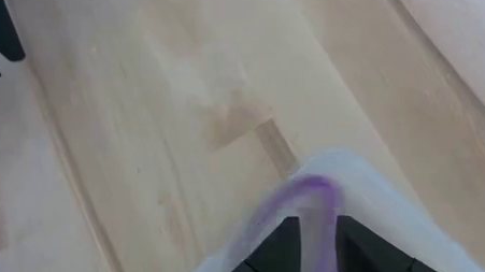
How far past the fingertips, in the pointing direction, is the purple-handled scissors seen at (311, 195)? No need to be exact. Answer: 0.07 metres or so.
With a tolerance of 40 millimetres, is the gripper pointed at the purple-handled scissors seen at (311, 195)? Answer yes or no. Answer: Yes.
